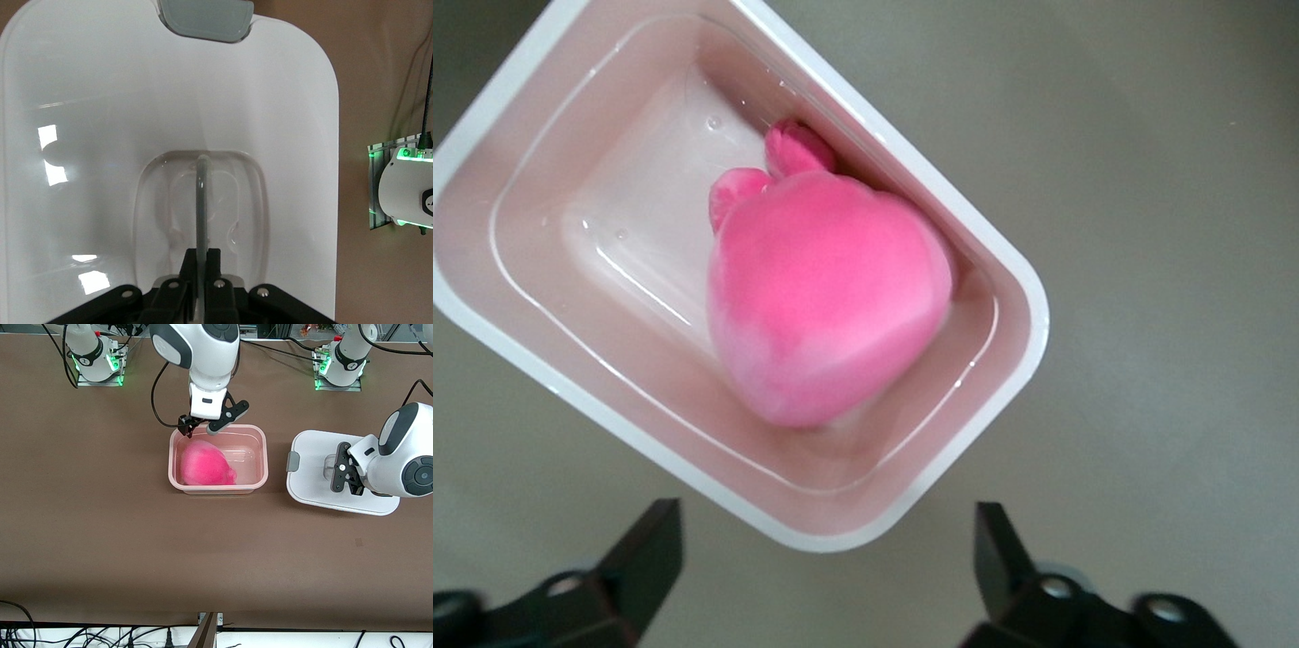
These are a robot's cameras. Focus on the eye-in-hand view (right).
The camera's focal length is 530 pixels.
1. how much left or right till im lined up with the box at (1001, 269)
0.095 m to the right
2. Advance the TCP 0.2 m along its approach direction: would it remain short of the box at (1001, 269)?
no
